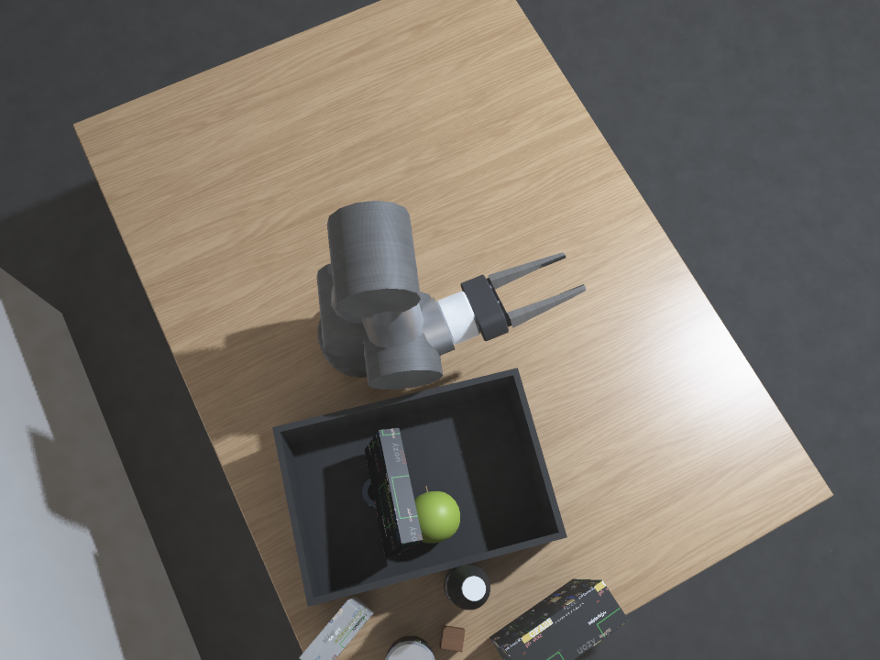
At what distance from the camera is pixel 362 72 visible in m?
1.499

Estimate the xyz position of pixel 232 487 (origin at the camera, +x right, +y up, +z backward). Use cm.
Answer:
(-33.1, -25.1, -126.6)

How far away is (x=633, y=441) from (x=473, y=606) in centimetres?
40.6

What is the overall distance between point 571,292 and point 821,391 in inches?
49.11

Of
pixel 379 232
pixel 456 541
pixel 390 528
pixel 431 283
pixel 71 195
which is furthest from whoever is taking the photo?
pixel 71 195

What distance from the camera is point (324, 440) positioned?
1.290 metres

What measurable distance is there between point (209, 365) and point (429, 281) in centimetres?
39.7

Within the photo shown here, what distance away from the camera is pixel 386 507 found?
117.8 centimetres

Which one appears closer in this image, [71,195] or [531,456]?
[531,456]

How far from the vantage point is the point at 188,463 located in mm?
1959

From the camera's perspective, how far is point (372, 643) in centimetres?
120.5

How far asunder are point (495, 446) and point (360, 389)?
0.242m

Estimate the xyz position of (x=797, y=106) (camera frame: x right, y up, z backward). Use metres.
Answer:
(1.046, 0.652, -2.319)

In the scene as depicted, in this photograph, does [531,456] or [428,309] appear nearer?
[428,309]

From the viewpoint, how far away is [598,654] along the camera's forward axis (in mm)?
1861

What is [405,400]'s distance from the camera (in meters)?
1.195

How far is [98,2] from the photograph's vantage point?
2344mm
